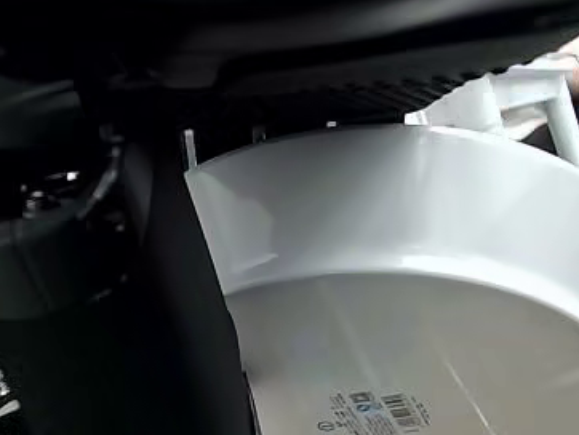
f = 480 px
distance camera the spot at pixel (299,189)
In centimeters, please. Around 11.0 cm
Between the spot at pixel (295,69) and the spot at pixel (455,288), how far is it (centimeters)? Around 6.2 cm
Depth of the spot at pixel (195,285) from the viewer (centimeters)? Around 7.2 cm
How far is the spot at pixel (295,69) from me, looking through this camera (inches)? Around 2.6 in
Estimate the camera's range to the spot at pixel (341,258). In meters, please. Around 0.105 m
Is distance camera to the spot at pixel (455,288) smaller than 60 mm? No
